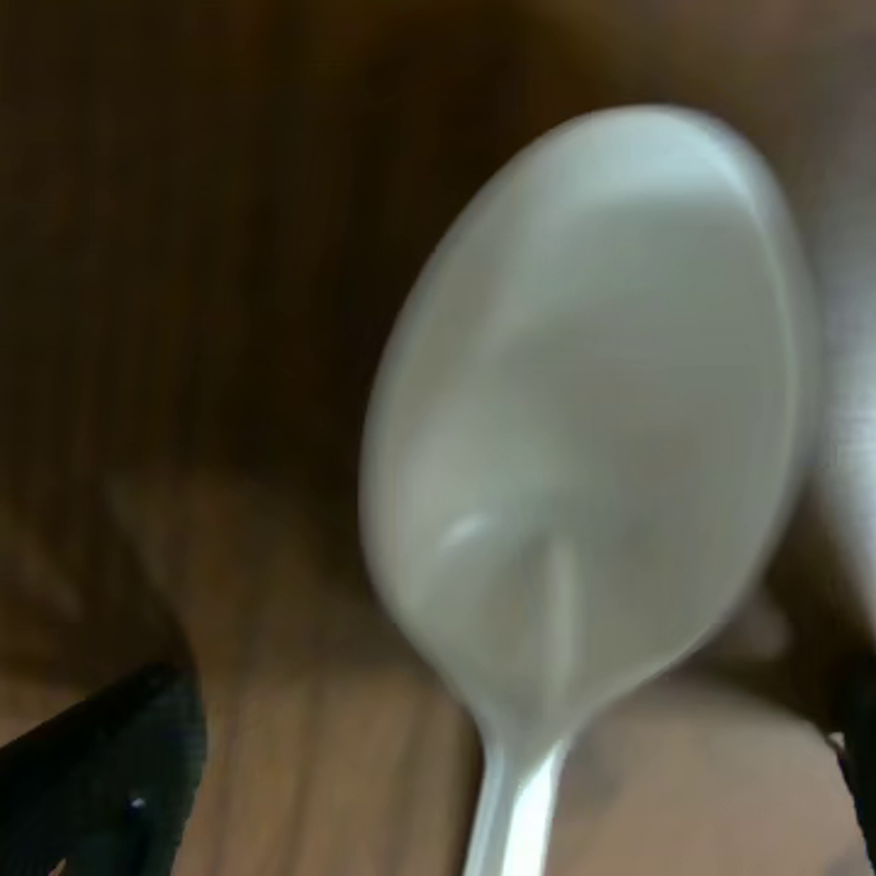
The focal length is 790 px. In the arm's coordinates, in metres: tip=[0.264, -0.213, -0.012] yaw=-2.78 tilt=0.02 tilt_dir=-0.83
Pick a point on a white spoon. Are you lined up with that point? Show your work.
White spoon: pixel (592, 410)
Spot straight below the gripper: (504, 724)
Gap right in the picture ~ 0.009 m
Gap up in the picture ~ 0.043 m
Picture right, in the arm's axes = (cos(yaw), sin(yaw)) = (cos(-2.78), sin(-2.78)) = (-0.935, -0.354)
Picture up, in the arm's axes = (-sin(yaw), cos(yaw)) = (0.354, -0.935)
Move = gap right * picture right + gap up * picture up = 0.009 * (-0.935, -0.354) + 0.043 * (0.354, -0.935) = (0.007, -0.043) m
Target = tip + move = (0.264, -0.213) + (0.007, -0.043) = (0.271, -0.256) m
Length of the move = sqrt(0.007**2 + (-0.043)**2) = 0.044 m
Lined up (within 0.02 m)? 0.044 >= 0.02, so no
